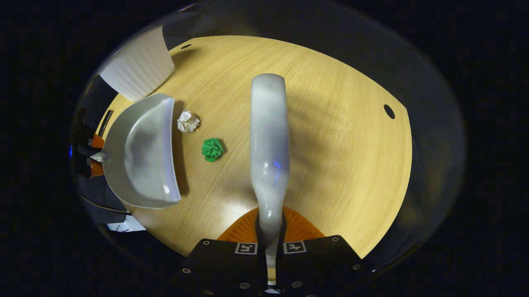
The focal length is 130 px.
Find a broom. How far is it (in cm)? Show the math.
Pixel: (268, 136)
Edges: (251, 179), (288, 179)
Size in pixels = 288 - 251 = 37 px
Real size ≈ 3.0 cm
Distance from the camera = focal length * real size / size in pixels = 130 * 3.0 / 37 = 10.5 cm
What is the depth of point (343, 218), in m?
0.166
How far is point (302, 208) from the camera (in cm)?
17.2
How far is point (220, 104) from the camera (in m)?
0.205
